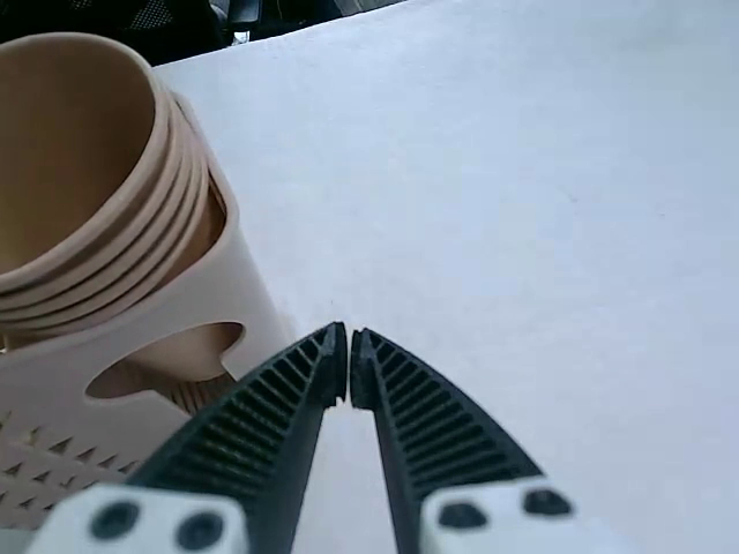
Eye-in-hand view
> quick q: the surface at 427,350 under 0.1m from the cam? Return a boolean.
False
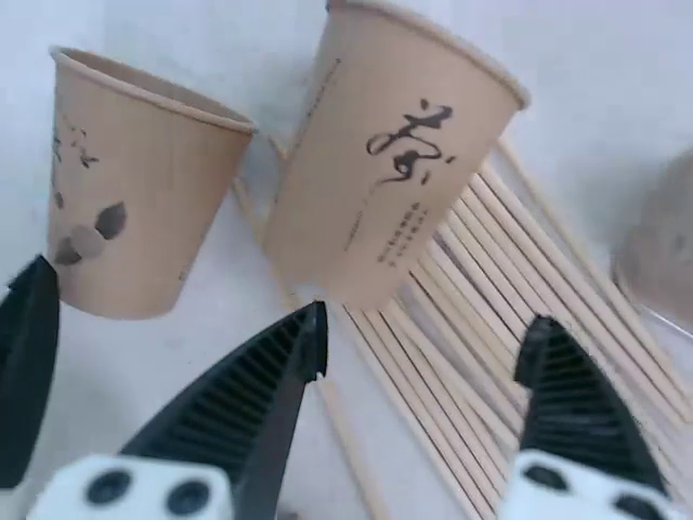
> quick q: the surface at 460,300 under 0.47m from the cam? Return a boolean.
True
